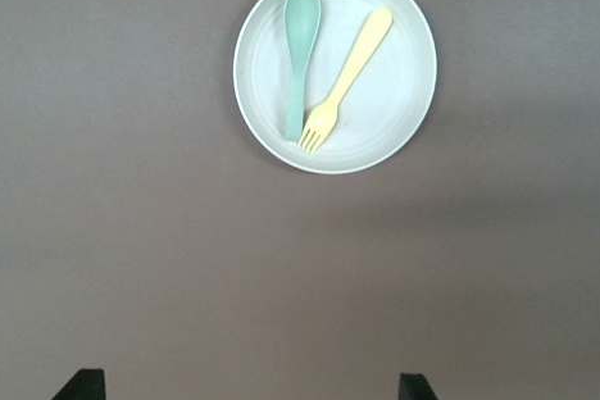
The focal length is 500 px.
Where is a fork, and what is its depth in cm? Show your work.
Location: (322, 121)
Edge pixels: (305, 149), (385, 8)
Apparent size = √((385 − 305)² + (149 − 8)²) = 162 px
True size ≈ 15.9 cm
Distance from the camera = focal length × true size / apparent size = 500 × 15.9 / 162 = 49.1 cm
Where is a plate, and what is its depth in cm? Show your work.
Location: (385, 105)
Edge pixels: (233, 69), (436, 69)
Apparent size = 436 − 233 = 203 px
True size ≈ 20.2 cm
Distance from the camera = focal length × true size / apparent size = 500 × 20.2 / 203 = 49.8 cm
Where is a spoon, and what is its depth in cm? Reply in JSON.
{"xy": [301, 9], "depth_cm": 47.9}
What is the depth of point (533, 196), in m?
0.534
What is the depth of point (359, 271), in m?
0.554
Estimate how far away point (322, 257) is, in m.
0.551
